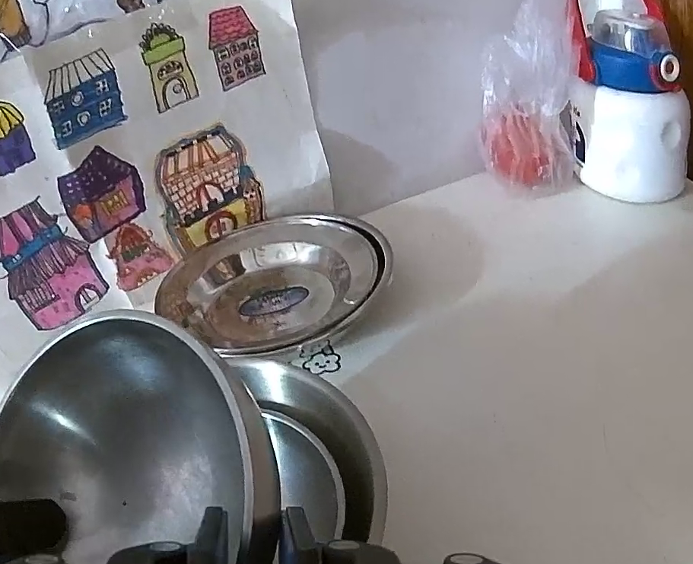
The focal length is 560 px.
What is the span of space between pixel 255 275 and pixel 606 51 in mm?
346

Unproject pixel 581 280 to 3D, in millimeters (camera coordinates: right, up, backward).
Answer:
(171, 7, -386)

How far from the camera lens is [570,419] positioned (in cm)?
29.2

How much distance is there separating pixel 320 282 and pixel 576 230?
0.21 meters

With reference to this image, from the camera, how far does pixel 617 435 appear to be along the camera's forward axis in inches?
10.88

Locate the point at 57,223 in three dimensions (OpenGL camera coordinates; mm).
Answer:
(-218, 52, -392)

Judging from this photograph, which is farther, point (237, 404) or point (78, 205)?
point (78, 205)

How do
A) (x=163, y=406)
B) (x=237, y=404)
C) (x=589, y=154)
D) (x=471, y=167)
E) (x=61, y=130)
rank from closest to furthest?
(x=237, y=404), (x=163, y=406), (x=61, y=130), (x=589, y=154), (x=471, y=167)

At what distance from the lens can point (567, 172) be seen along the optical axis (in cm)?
47.2

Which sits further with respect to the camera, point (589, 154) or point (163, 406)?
point (589, 154)

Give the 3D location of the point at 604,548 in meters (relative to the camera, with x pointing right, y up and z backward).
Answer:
(0.128, -0.118, -0.226)

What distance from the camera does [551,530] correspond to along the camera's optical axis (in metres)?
0.24

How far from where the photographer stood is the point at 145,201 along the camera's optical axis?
1.385 feet

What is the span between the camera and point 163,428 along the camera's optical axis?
0.563 ft

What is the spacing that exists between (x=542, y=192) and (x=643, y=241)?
0.356 feet

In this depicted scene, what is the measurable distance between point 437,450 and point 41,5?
38.5 centimetres

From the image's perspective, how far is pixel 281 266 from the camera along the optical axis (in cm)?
43.5

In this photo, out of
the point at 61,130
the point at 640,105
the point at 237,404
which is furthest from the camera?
the point at 640,105

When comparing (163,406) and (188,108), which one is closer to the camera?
(163,406)

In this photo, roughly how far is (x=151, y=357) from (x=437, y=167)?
40.4 centimetres

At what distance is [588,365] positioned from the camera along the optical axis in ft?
1.05

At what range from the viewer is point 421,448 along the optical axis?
0.967 feet

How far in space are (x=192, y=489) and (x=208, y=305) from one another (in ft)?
0.84
